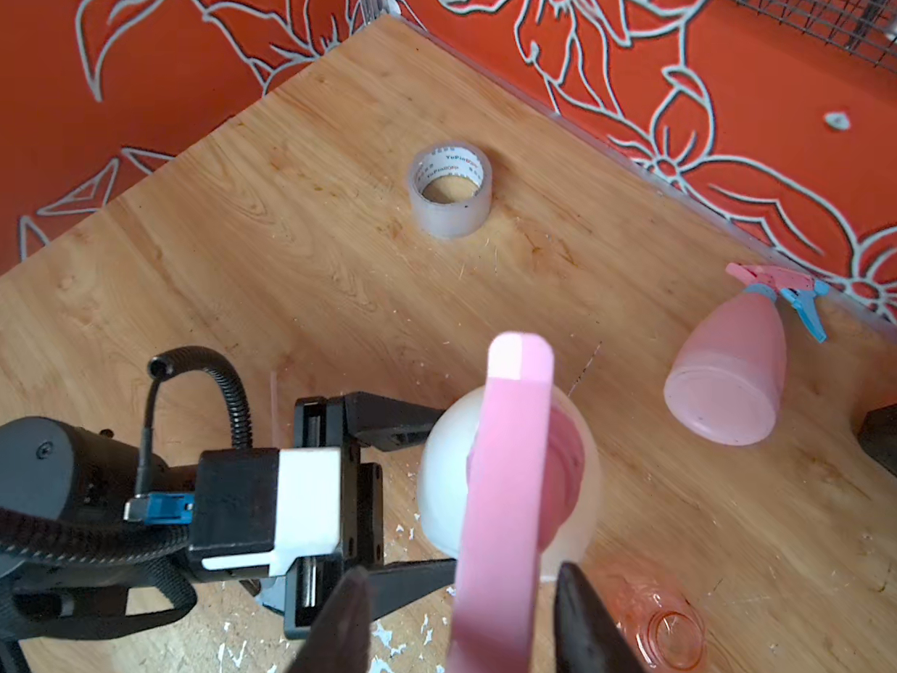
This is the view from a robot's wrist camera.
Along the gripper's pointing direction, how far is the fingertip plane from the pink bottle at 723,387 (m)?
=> About 0.256m
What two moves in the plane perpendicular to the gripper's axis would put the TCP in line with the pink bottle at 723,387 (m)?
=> 0.200m to the right, 0.129m down
